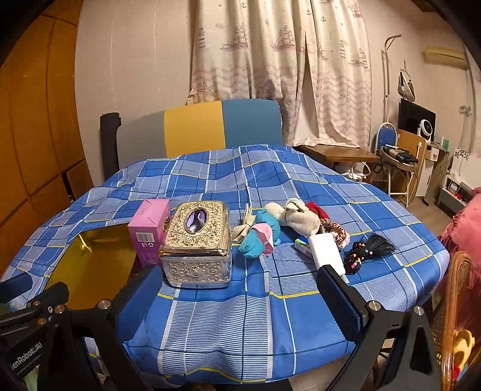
<question>What's the actual width across the gold box at 196,255?</question>
<answer>112mm.</answer>
<question>When you look at this photo, can you tell me which of the two, the blue checked bedspread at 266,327 or the pink box at 146,226, is positioned farther away from the camera that took it?</question>
<answer>The pink box.</answer>
